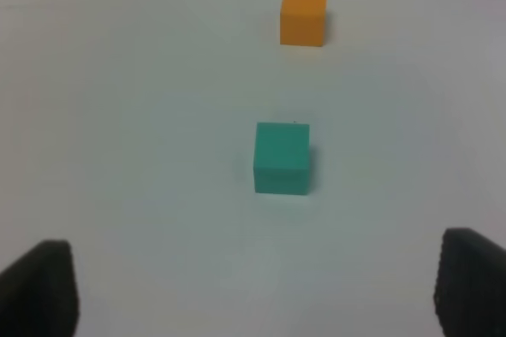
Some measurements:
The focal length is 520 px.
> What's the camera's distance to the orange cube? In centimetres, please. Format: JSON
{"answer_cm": 47.5}
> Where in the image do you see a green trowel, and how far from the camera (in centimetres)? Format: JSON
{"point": null, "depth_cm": null}
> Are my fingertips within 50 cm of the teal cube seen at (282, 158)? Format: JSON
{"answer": true}
